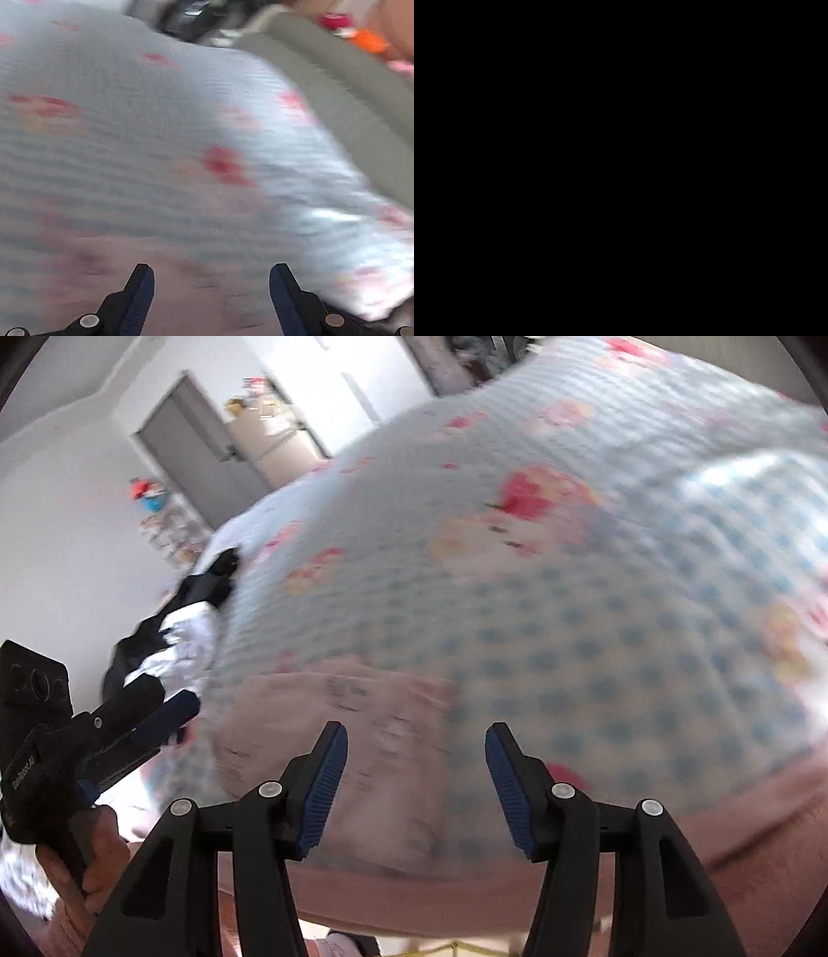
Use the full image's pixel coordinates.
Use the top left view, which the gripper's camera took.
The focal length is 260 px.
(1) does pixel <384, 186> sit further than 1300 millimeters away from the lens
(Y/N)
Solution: N.
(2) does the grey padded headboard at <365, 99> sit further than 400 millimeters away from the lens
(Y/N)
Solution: Y.
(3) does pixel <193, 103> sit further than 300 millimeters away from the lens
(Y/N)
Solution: Y.
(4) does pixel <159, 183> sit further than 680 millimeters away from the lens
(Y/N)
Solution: N.
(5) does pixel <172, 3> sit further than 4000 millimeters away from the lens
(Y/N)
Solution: N.
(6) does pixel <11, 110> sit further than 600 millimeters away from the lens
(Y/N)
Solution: N.
